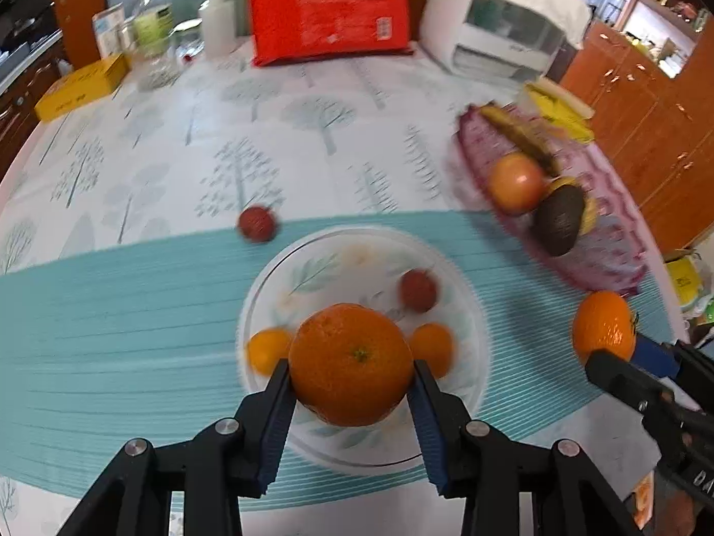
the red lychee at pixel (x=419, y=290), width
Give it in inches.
1.3 in
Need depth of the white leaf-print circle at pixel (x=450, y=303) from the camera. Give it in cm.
25.8 cm
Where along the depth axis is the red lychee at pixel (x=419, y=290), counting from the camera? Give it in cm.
23.3 cm
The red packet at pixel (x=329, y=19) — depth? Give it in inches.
13.8 in
